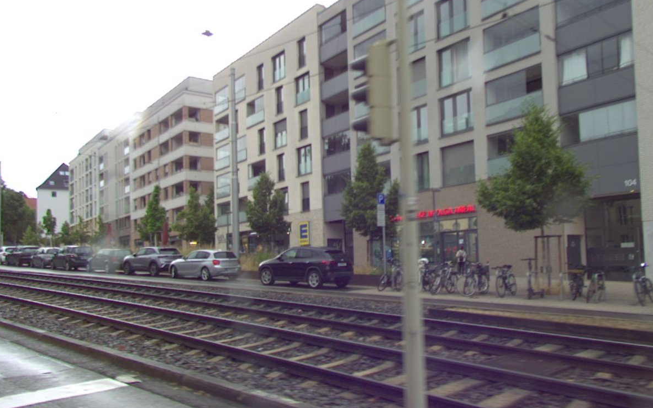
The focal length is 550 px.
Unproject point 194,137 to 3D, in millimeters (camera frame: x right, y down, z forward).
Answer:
(-15772, -7637, 66599)

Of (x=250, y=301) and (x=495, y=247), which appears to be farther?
(x=495, y=247)

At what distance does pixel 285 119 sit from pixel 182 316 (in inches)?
1436

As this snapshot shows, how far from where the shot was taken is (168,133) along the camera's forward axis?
227ft

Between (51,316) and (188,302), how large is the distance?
13.3 feet

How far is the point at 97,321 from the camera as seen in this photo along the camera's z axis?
1042 cm

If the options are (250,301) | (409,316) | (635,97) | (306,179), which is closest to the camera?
(409,316)

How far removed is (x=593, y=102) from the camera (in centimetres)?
2542

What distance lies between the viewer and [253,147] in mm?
50838

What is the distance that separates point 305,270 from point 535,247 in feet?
41.6

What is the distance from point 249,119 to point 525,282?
120 ft

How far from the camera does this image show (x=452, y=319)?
10.7m

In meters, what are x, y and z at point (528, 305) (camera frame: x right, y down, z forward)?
(3.95, 1.93, 10.64)

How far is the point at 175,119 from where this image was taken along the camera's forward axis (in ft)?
219

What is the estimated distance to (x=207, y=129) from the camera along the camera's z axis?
221 feet

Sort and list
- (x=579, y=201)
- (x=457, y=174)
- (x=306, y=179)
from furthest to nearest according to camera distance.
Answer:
(x=306, y=179) > (x=457, y=174) > (x=579, y=201)

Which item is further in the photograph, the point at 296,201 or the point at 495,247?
the point at 296,201

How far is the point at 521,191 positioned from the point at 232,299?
10598 millimetres

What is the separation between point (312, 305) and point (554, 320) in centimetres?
549

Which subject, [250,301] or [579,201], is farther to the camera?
[579,201]

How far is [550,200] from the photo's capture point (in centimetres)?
1887

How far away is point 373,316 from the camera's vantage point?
10048 mm

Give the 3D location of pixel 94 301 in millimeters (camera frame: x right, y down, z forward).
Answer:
(-5836, 2380, 13827)
